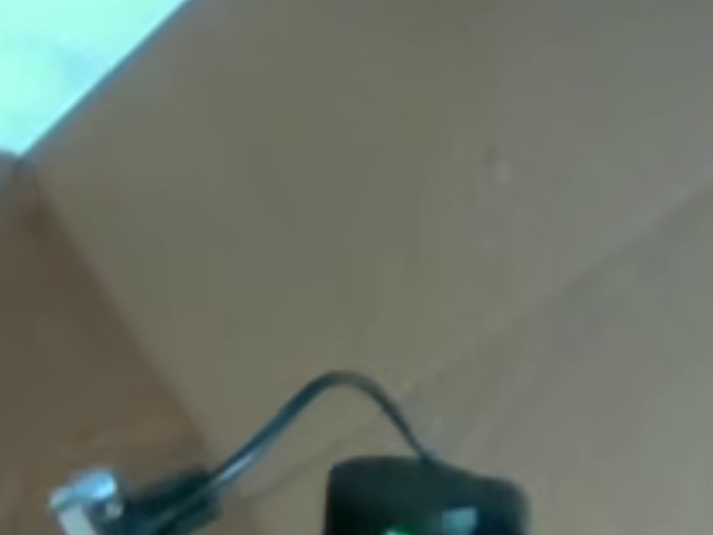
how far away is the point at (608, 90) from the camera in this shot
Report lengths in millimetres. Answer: It's about 968 millimetres away.
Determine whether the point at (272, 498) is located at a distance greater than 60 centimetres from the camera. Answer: yes
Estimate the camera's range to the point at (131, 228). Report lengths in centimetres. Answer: 106.6 centimetres, roughly.
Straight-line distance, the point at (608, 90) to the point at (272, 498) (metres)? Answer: ~0.456 metres
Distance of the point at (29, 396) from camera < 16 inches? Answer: no
